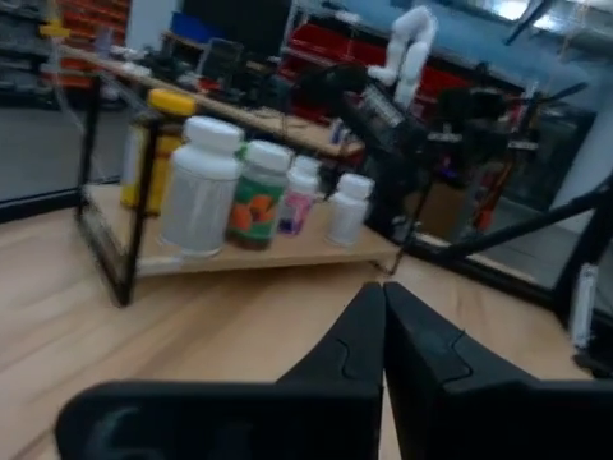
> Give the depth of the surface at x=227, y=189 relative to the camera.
16.2 inches
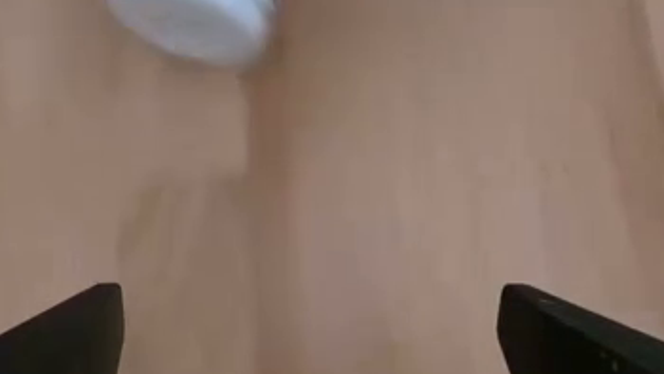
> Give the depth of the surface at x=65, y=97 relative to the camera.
8.6 inches
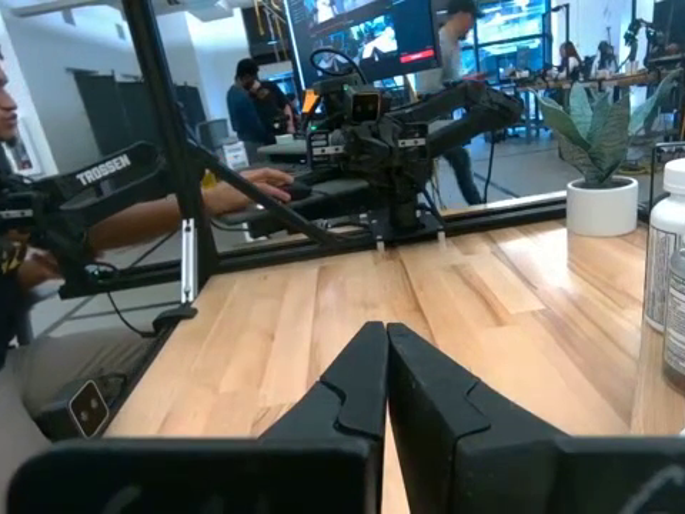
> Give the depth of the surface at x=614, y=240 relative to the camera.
26.7 inches
